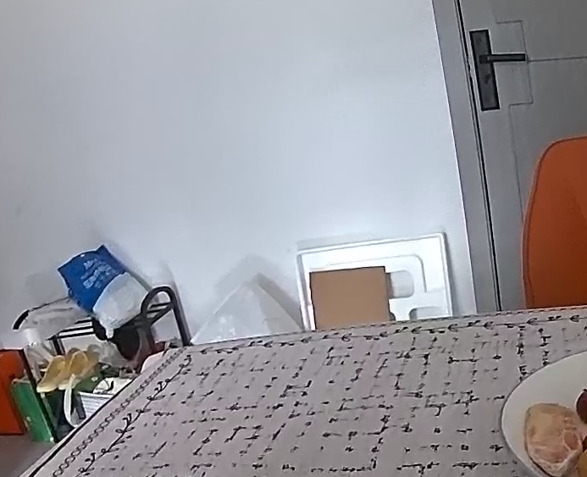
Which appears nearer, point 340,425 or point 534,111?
point 340,425

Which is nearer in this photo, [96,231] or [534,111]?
[534,111]

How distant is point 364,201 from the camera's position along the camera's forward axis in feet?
6.28

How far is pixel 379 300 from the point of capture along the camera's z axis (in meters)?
1.91

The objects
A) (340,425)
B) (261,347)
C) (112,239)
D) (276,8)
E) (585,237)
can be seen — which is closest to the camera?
(340,425)

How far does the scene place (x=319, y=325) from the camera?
197.7cm

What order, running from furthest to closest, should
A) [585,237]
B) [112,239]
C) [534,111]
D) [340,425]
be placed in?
[112,239], [534,111], [585,237], [340,425]

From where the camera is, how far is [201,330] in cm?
217.2

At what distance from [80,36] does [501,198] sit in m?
1.51

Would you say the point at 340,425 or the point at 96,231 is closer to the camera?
the point at 340,425

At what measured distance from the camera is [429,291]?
188.4 cm

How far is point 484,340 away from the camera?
0.59 metres

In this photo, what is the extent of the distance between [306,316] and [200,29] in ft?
3.22

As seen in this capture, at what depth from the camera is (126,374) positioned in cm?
190.5

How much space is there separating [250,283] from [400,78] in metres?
0.77

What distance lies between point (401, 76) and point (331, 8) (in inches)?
11.62

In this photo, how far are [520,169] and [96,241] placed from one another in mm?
1468

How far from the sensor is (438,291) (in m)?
1.88

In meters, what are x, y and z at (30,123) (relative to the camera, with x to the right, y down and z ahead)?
(-0.978, -0.459, 2.198)

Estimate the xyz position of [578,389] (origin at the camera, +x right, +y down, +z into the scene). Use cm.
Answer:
(20.8, 10.7, 42.1)

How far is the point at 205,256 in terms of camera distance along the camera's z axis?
6.989 ft

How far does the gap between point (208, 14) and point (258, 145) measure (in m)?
0.46

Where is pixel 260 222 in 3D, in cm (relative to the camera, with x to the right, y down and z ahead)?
(-10.6, -5.3, 203.7)
